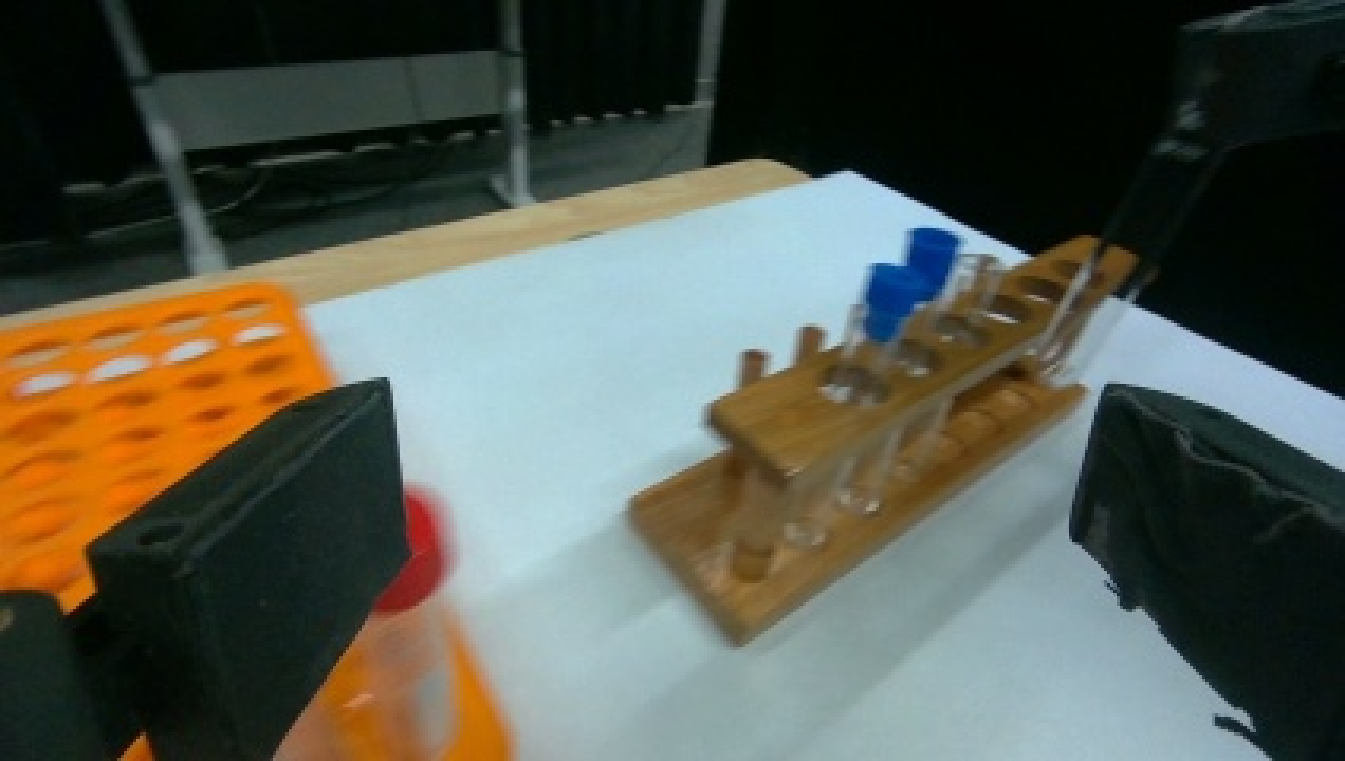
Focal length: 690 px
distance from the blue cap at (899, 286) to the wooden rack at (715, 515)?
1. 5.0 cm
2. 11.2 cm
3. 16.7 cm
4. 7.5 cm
2. 11.2 cm
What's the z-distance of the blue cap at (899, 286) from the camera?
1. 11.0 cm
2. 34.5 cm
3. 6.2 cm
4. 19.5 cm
4. 19.5 cm
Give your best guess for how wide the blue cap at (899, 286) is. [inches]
0.6 in
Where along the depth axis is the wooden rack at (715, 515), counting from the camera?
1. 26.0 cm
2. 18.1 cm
1. 26.0 cm
